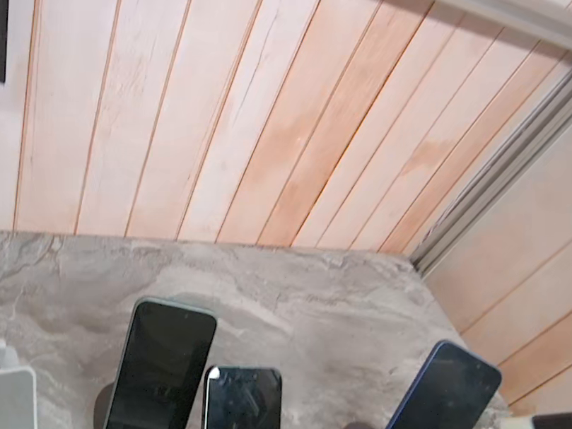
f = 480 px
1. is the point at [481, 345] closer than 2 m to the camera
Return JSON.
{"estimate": true}
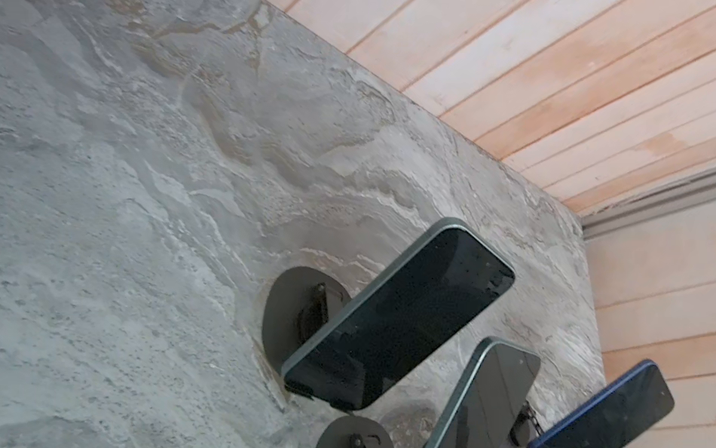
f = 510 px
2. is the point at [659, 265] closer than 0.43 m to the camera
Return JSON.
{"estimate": false}
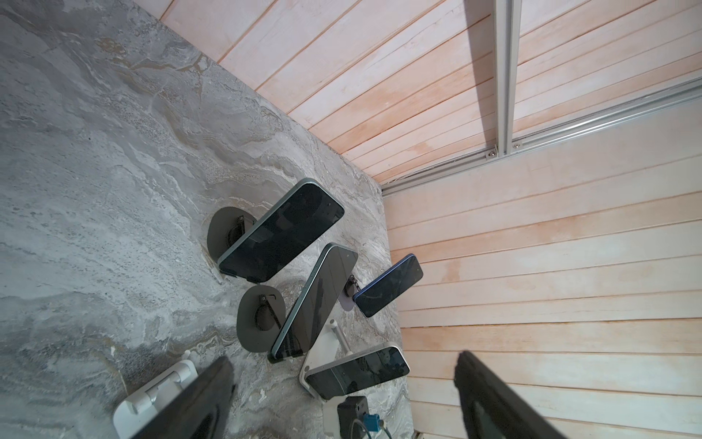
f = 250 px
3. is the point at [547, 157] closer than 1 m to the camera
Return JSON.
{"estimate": true}
